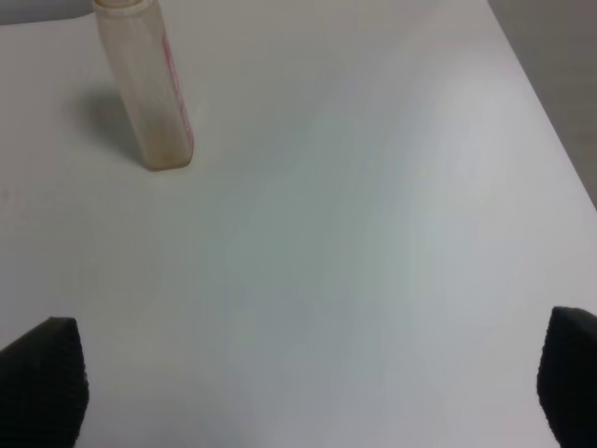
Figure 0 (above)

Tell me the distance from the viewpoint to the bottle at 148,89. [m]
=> 0.396 m
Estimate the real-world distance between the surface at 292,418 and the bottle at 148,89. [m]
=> 0.241 m
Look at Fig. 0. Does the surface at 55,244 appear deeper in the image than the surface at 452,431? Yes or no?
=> yes
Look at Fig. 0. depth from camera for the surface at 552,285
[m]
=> 0.387 m
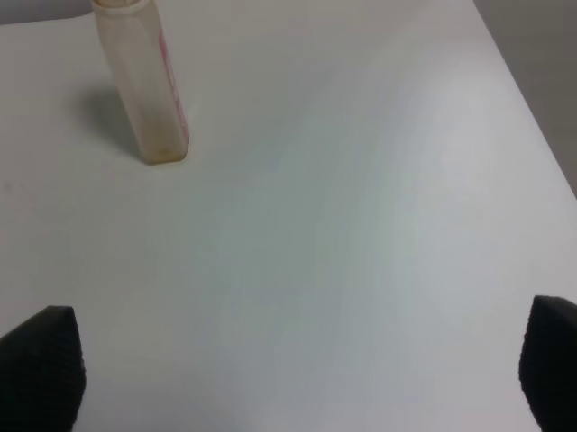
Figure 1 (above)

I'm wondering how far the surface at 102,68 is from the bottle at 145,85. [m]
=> 0.183 m
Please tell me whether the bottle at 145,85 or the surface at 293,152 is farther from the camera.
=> the surface at 293,152
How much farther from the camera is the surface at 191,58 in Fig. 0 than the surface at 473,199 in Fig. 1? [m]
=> 0.129 m
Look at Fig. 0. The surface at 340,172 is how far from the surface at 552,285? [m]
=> 0.178 m
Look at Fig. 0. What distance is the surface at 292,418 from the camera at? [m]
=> 0.335 m
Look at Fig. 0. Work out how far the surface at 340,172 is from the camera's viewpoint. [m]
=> 0.460 m
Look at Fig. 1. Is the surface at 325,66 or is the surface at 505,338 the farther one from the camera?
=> the surface at 325,66
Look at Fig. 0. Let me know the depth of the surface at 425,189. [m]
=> 0.445 m
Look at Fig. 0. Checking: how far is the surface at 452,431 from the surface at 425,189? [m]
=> 0.189 m
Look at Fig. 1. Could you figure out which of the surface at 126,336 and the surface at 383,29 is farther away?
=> the surface at 383,29
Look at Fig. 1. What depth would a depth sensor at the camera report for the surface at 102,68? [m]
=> 0.550 m
